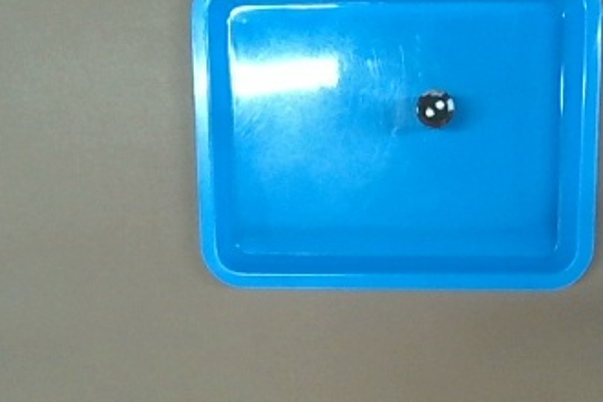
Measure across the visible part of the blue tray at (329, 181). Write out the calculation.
True size ≈ 33.4 cm
Edge pixels: (196, 126), (596, 126)
Size in the image = 596 - 196 = 400 px
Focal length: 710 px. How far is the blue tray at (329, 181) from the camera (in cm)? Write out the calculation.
Depth = focal length · true size / size in the image = 710 · 33.4 / 400 = 59.3 cm
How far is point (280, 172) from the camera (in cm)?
62.3
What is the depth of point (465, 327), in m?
0.642
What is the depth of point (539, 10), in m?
0.594
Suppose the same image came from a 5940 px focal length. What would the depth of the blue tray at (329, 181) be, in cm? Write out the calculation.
Depth = focal length · true size / size in the image = 5940 · 33.4 / 400 = 496.0 cm
